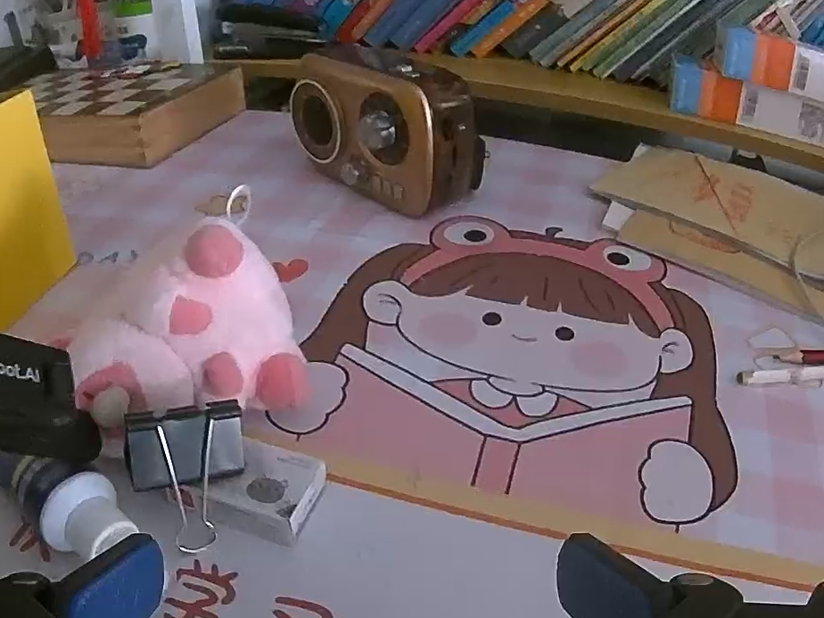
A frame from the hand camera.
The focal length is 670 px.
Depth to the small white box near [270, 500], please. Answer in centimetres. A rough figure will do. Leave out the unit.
22
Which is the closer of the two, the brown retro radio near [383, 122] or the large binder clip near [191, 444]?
large binder clip
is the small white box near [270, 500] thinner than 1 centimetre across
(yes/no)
No.
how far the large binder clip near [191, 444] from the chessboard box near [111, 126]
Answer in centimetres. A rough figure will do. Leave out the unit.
36
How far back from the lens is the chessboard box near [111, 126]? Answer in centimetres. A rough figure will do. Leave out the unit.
47
